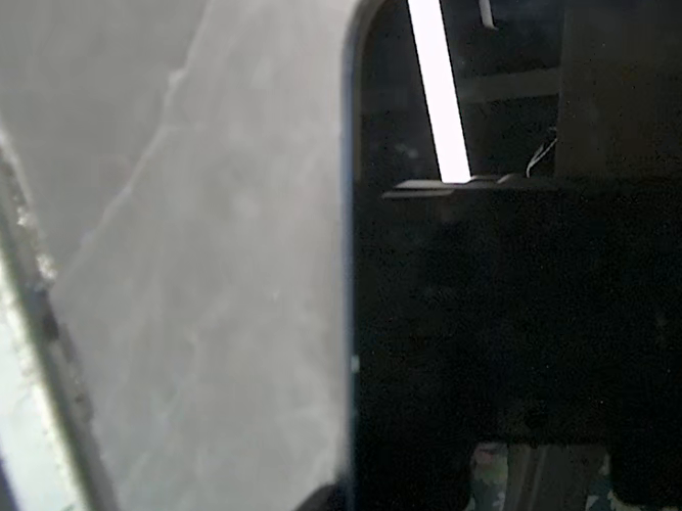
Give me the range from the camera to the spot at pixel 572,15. 7.1 cm.
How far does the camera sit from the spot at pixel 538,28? 7.3 cm.
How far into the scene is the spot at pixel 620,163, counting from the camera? 7.3 cm.
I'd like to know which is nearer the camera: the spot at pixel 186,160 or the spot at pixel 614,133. The spot at pixel 614,133.
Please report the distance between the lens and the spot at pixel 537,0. 7.2 cm.
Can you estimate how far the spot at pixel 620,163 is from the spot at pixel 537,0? 2.0 cm.
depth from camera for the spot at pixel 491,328 8.6 cm.
